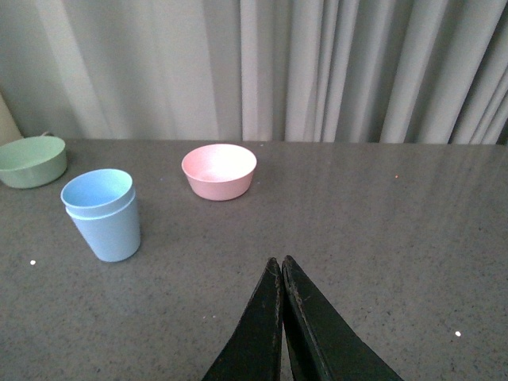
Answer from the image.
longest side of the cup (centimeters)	11.6
